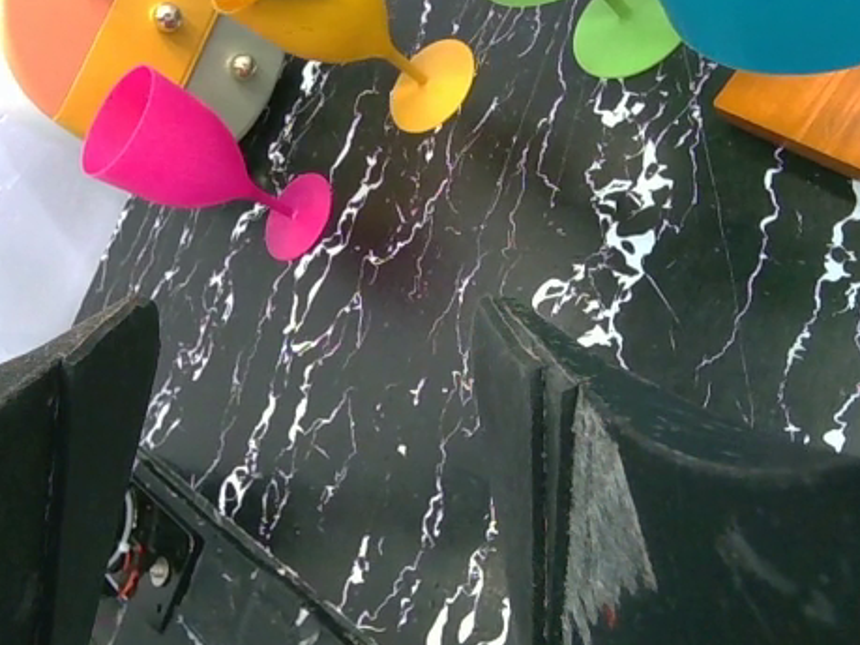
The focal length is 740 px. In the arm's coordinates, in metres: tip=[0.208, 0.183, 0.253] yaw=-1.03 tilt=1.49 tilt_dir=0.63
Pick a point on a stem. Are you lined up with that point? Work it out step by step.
Stem: at (617, 2)
Spot straight below the gripper: (746, 496)
Offset right in the picture ≈ 0.014 m (measured in the arm's xy plane; from this camera angle, the point appears left of the landing spot)
Offset up in the picture ≈ 0.266 m
Picture right, in the arm's axes = (cos(yaw), sin(yaw)) = (cos(-1.03), sin(-1.03)) = (0.515, -0.857)
Picture up, in the arm's axes = (-sin(yaw), cos(yaw)) = (0.857, 0.515)
Move = offset right × picture right + offset up × picture up = 0.014 × (0.515, -0.857) + 0.266 × (0.857, 0.515) = (0.235, 0.125) m
New position = tip + move = (0.208, 0.183) + (0.235, 0.125) = (0.443, 0.308) m
Distance to move = √(0.235² + 0.125²) = 0.266 m
Lined up (within 0.02 m)? 0.266 ≥ 0.02, so no
